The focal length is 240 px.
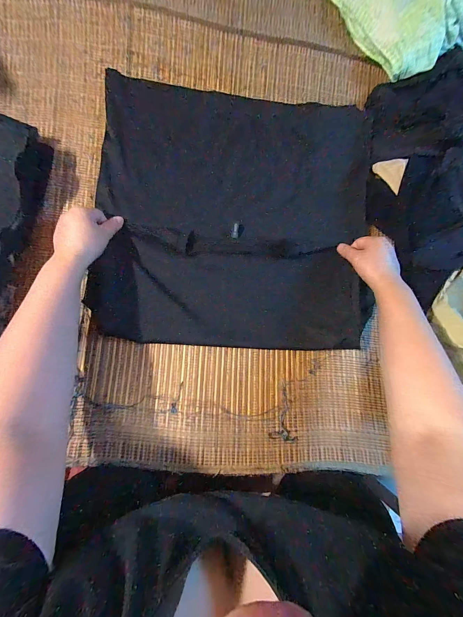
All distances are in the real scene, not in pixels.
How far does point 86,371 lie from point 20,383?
12.1cm

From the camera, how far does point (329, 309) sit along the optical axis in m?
0.427

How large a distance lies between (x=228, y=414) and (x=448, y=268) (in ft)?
1.440

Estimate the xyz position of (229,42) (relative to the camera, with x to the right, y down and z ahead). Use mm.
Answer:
(-3, -474, 434)

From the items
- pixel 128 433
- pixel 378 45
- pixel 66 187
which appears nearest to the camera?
pixel 128 433

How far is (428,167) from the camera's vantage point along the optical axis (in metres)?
0.433

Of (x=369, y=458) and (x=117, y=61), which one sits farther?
(x=117, y=61)

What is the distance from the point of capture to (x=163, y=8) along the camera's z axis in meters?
0.418

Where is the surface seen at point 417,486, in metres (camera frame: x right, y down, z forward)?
(0.178, 0.171, 0.235)

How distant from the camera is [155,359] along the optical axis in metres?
0.390

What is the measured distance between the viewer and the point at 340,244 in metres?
0.440

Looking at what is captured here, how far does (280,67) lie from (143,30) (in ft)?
0.803

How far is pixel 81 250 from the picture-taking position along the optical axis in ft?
1.082

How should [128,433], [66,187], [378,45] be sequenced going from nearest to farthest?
[128,433] < [66,187] < [378,45]

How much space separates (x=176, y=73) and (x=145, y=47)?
6.4 centimetres

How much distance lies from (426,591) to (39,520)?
342 millimetres

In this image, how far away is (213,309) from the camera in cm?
40.7

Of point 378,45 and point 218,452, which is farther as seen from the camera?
point 378,45

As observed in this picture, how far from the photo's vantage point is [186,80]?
1.409 ft

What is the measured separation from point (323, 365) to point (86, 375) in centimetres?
37.7

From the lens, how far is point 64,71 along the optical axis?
1.351 feet

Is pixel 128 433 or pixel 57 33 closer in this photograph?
pixel 128 433

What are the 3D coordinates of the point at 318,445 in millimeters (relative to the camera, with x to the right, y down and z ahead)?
(135, 214, 382)
